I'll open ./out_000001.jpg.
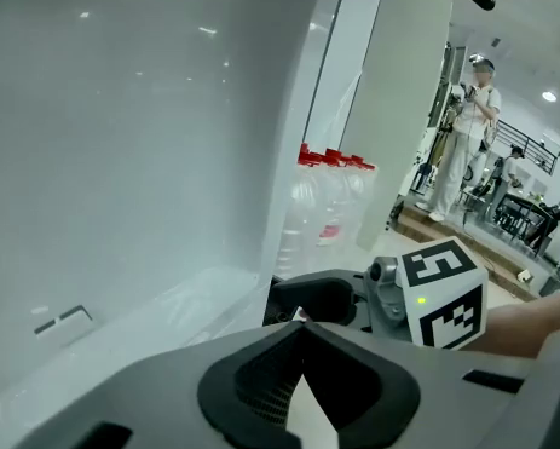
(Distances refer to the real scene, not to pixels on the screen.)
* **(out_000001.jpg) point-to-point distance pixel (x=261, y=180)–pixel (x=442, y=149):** 3173 mm
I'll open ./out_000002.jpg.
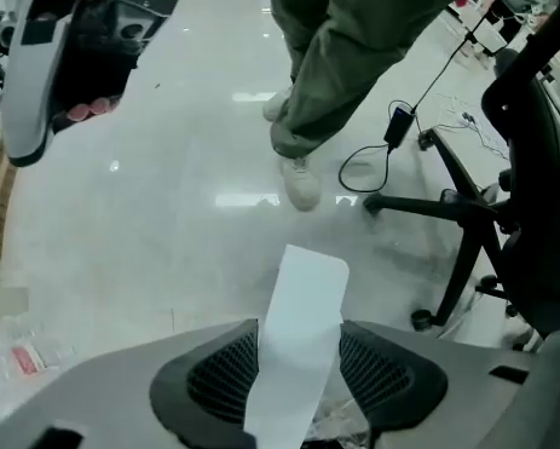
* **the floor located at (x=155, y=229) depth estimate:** 502 mm
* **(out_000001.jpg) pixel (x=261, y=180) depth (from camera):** 112 mm
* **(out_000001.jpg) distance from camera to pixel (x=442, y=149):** 1968 mm
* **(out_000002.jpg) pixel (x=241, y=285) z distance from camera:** 454 mm
